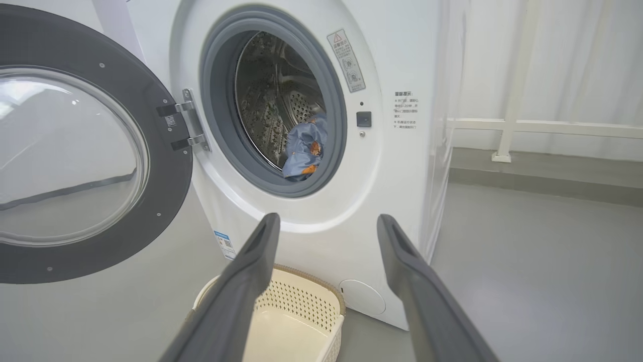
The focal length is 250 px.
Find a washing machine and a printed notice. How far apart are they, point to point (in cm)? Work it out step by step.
Washing machine: pixel (168, 121), depth ≈ 50.9 cm
Printed notice: pixel (338, 39), depth ≈ 32.7 cm
Difference across the image ≈ 34.3 cm
Depth difference = 50.9 - 32.7 = 18.2 cm
Straight-line distance = sqrt(difference across the image^2 + depth difference^2) = sqrt(34.3^2 + 18.2^2) = 38.8 cm
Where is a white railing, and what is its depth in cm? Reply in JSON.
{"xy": [510, 124], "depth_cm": 98.4}
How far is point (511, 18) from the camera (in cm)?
86.7
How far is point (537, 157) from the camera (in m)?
1.036
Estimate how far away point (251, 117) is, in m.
0.751
